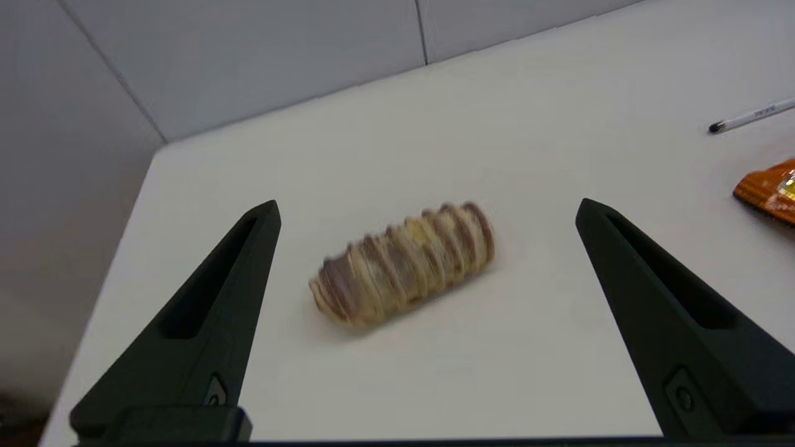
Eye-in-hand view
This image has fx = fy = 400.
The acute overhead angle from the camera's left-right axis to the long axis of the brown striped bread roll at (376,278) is 23 degrees.
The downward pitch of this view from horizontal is 45 degrees.
